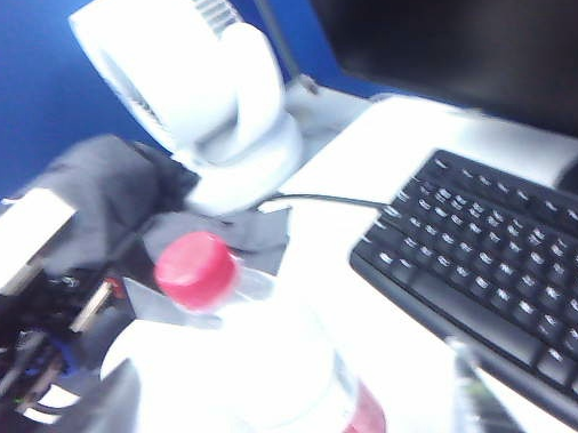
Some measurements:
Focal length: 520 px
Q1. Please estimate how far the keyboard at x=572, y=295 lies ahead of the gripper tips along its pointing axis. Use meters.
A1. Estimated 0.205 m.

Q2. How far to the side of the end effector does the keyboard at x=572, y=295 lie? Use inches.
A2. For the keyboard at x=572, y=295: 6.6 in to the right.

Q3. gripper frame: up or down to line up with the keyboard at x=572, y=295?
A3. In the gripper's frame, pointing straight at the keyboard at x=572, y=295 requires the gripper to move down.

